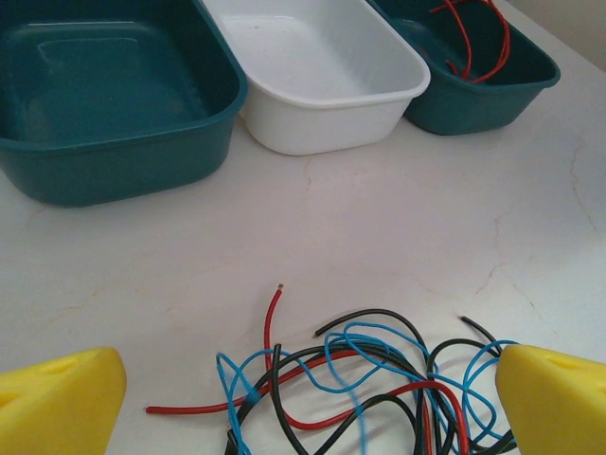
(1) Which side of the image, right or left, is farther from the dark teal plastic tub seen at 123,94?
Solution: right
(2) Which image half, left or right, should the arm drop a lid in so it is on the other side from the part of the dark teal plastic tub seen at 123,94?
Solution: right
